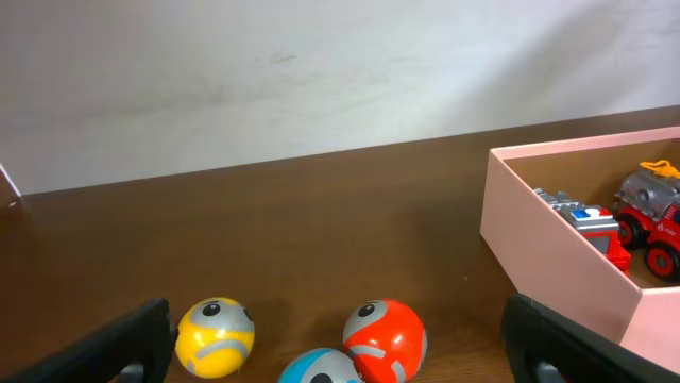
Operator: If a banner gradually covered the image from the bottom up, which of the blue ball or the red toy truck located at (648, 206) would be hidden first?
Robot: the blue ball
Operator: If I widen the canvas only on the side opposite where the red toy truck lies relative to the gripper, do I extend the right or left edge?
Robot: left
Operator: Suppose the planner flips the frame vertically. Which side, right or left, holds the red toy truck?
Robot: right
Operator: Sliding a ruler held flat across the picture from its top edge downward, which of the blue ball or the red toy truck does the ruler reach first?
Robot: the red toy truck
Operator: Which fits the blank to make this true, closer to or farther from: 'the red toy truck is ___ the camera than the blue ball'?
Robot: farther from
